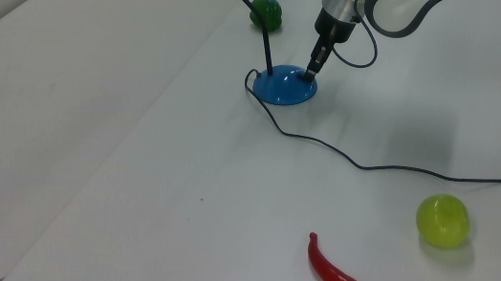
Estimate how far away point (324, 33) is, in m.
1.127
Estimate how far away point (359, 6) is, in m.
1.074
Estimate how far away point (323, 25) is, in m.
1.122
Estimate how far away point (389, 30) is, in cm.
97.4
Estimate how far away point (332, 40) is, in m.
1.130
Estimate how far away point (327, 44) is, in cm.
113.7
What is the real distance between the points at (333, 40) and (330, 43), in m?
0.009
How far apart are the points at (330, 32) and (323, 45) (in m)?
0.033
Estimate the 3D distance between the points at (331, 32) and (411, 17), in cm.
20.3
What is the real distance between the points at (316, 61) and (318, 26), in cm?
6.9
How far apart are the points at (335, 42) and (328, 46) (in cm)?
1.5
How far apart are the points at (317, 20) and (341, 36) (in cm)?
5.8
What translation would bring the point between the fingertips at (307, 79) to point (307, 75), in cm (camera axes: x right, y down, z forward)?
-0.1, -0.9, -2.3
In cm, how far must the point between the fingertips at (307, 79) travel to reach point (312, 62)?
10.4
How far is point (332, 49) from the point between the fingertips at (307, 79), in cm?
10.8
